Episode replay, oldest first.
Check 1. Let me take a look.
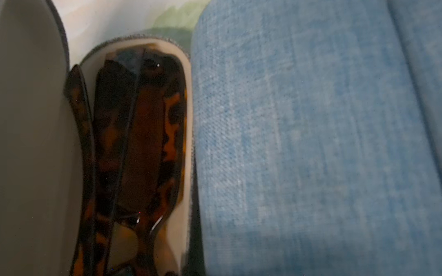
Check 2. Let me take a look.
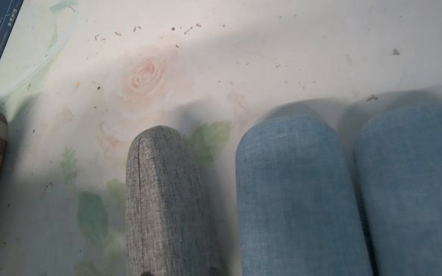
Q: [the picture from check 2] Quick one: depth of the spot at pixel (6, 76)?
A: 33 centimetres
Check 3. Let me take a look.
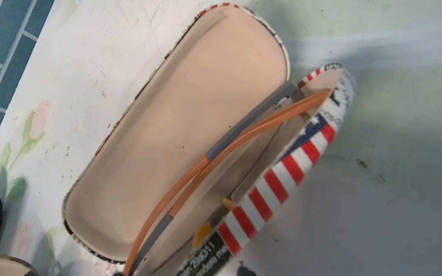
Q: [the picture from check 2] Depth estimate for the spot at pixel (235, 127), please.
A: 22 centimetres
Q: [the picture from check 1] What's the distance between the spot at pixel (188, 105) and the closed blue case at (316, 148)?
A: 4 centimetres
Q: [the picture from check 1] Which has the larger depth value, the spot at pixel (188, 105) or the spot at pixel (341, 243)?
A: the spot at pixel (188, 105)
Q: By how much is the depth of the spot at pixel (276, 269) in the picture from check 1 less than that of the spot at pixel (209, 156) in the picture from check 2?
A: 14 centimetres
